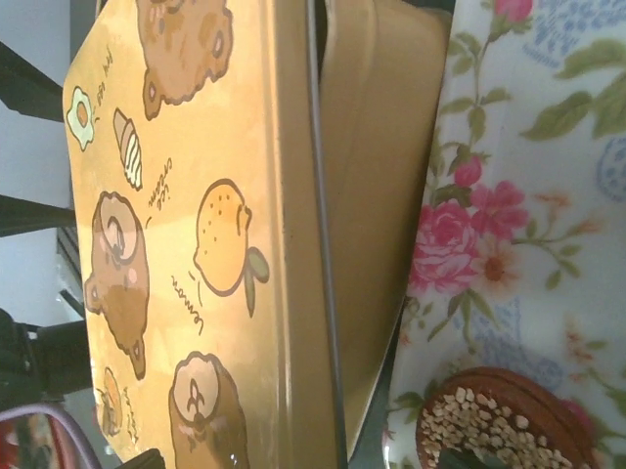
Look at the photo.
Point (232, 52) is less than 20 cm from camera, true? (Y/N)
Y.
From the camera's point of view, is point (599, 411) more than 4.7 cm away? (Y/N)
Y.
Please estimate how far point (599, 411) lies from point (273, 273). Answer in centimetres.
8.5 cm.
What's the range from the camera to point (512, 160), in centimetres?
11.4 cm.
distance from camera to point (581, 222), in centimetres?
10.3 cm.
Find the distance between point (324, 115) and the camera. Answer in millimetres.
96 mm.
